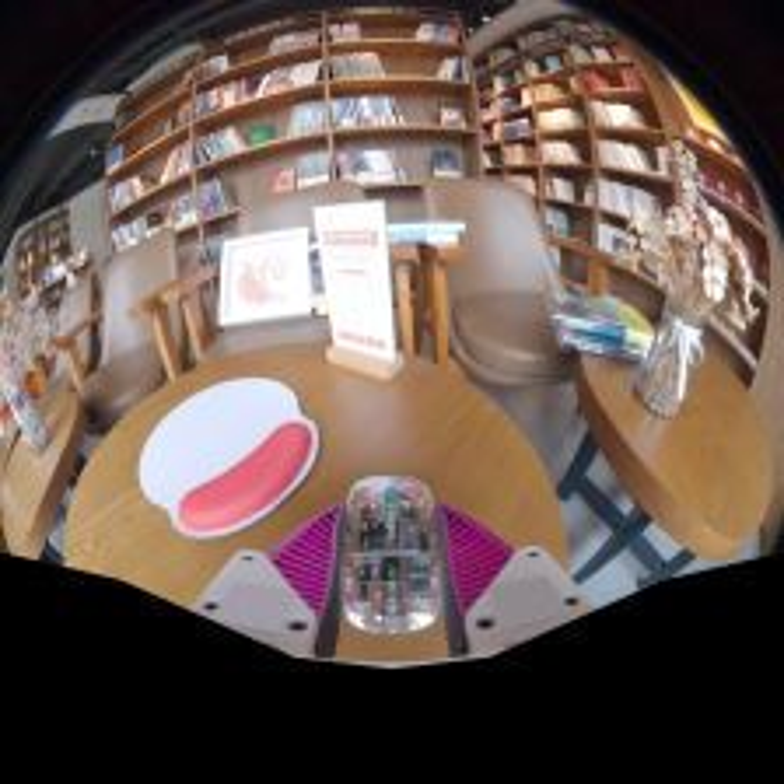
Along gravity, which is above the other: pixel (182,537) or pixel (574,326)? pixel (574,326)
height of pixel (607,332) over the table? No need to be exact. roughly 36 mm
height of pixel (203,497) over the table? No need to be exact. roughly 21 mm
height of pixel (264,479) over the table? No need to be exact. roughly 21 mm
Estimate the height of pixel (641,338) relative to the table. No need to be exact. roughly 41 mm
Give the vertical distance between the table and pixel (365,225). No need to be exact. roughly 194 mm
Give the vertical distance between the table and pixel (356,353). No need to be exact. roughly 19 mm
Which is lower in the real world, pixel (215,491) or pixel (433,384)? pixel (433,384)
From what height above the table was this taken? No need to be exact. roughly 230 mm
